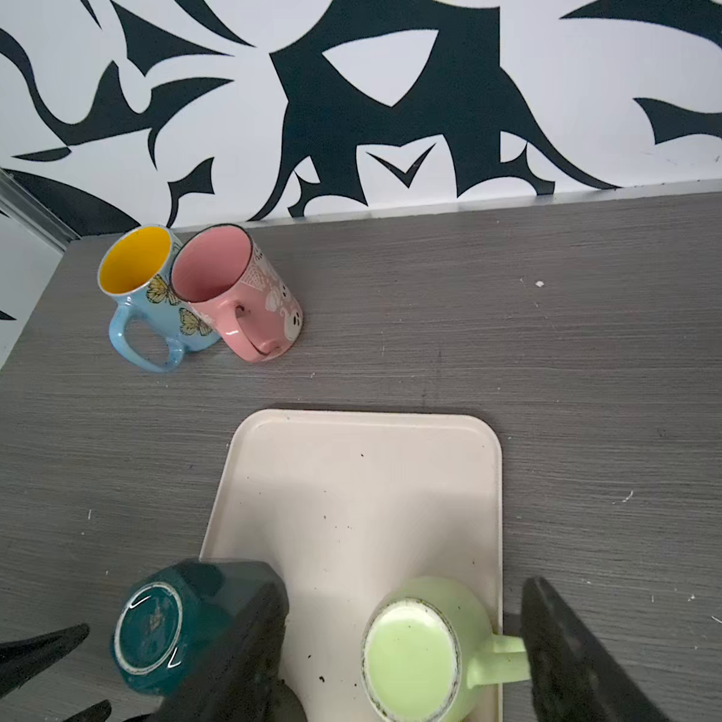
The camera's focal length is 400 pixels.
Question: Taking the light green mug @ (x=434, y=655) as the fixed target, in which direction, right or left, must the pink mug @ (x=265, y=327) travel within the frame?
A. right
B. left
Answer: A

Question: So in this shot, is the pink mug @ (x=265, y=327) right or left of the teal handle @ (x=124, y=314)?
A. left
B. right
Answer: B

Question: Would the fingertips overshoot the level of the light green mug @ (x=434, y=655) were the gripper moved 5 in forward along its axis?
A. No
B. Yes
Answer: B

Question: Compared with the light green mug @ (x=434, y=655), is the pink mug @ (x=265, y=327) down or up in the picture?
A. down
B. up
Answer: B

Question: would the light green mug @ (x=434, y=655) travel farther from the camera or closer to it on its way to the pink mug @ (x=265, y=327)?
A. farther
B. closer
Answer: A

Question: in the photo, does the teal handle have to go down or up to get to the light green mug @ (x=434, y=655)?
A. down
B. up
Answer: A

